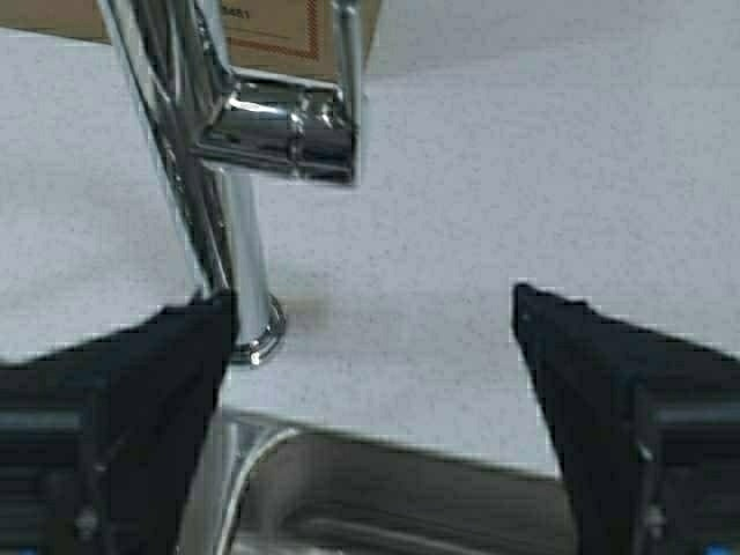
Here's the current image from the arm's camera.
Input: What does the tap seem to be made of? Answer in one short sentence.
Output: It seems to be made of polished, chrome-like metal.
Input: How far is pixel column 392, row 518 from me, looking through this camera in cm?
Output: 48.0 centimetres
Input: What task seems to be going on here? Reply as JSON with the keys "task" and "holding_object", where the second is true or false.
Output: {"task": "reaching toward the faucet and sink area with an open gripper", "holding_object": false}
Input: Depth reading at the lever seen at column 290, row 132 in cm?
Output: 32.1 centimetres
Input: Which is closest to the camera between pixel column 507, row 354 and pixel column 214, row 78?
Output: Pixel column 214, row 78
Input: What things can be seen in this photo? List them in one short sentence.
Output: A shiny faucet, a sink, a pale speckled countertop, part of a brown box and two black gripper fingers are in view.
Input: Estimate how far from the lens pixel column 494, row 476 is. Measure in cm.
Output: 46.1 centimetres
